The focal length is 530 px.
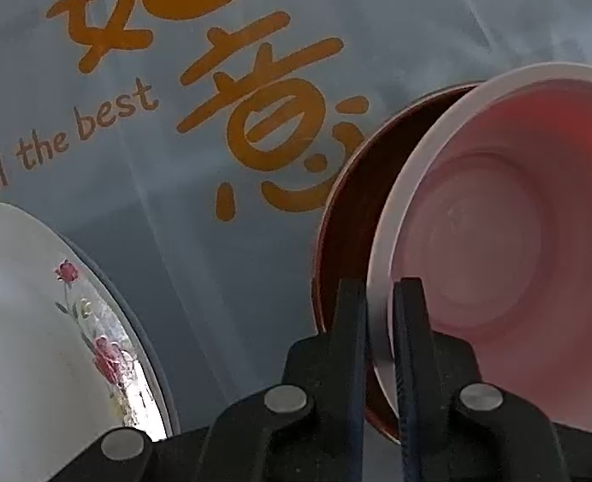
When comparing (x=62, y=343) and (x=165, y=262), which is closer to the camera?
(x=62, y=343)

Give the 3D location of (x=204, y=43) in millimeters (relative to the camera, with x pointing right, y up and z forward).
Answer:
(-43, 86, 221)

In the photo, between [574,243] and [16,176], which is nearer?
[574,243]

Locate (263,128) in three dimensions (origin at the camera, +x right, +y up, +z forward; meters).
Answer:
(-0.014, 0.047, 0.217)

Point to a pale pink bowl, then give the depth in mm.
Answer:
(538, 253), 176 mm

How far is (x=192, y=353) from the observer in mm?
211

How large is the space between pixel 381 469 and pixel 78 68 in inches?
8.71

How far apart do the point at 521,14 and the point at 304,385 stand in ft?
0.701

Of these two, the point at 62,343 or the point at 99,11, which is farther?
the point at 99,11

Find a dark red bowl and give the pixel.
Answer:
[355,186]

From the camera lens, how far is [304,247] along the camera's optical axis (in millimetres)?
214

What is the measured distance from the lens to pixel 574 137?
15.1cm

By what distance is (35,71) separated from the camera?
0.728ft

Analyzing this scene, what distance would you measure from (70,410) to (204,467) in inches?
6.05

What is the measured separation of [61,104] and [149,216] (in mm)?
69

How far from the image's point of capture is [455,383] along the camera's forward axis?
0.289ft

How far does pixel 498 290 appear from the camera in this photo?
178mm

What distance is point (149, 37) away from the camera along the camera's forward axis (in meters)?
0.222

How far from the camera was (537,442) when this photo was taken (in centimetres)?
6.8
